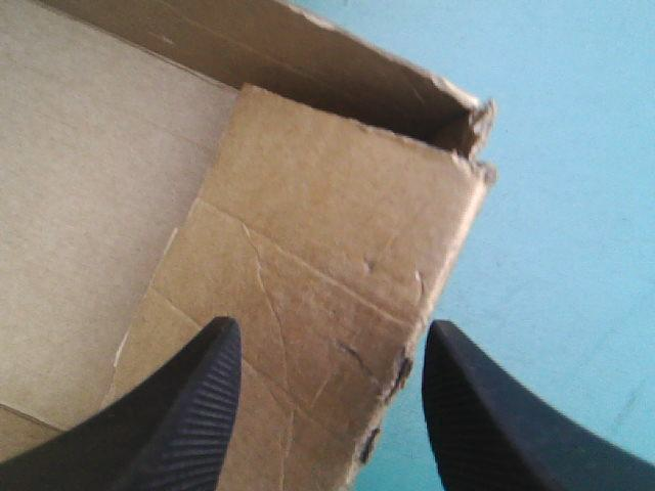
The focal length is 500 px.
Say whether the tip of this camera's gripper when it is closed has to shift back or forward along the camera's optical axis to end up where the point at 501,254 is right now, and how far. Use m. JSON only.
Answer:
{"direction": "forward", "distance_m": 0.119}

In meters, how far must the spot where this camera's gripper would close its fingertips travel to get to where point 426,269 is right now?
0.035

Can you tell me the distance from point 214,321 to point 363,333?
0.155 ft

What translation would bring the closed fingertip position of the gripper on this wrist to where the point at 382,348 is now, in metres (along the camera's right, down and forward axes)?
(0.014, 0.003, 0.017)

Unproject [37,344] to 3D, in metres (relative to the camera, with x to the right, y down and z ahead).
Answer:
(-0.132, 0.056, 0.234)

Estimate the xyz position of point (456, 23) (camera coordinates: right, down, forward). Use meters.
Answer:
(0.060, -0.091, 0.233)

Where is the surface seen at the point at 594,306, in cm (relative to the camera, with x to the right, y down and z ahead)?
(12.8, 4.1, 24.5)

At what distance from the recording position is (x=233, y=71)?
20.5 cm

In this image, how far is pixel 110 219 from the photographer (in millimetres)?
232

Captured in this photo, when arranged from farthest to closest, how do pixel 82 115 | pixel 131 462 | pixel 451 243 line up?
pixel 82 115, pixel 451 243, pixel 131 462

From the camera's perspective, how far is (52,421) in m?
0.236

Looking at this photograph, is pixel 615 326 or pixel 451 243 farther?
pixel 615 326

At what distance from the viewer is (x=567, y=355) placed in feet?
0.806

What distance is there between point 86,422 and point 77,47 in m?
0.200

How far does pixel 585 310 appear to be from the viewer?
0.245 m

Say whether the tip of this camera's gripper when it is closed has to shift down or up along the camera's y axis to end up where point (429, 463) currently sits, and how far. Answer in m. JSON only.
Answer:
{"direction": "down", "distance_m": 0.086}

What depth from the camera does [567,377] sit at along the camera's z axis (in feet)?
0.808

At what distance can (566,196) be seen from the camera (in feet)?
0.789

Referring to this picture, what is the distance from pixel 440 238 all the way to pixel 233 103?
13.1 cm

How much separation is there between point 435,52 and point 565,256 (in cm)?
11.4

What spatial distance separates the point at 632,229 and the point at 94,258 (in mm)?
252

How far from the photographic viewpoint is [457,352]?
0.330 feet

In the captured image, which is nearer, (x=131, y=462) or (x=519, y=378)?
(x=131, y=462)

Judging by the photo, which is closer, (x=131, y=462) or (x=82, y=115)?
(x=131, y=462)

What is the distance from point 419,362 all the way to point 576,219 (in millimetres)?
101

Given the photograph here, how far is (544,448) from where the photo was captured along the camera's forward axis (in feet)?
0.231

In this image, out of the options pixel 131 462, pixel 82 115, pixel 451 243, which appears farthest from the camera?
pixel 82 115
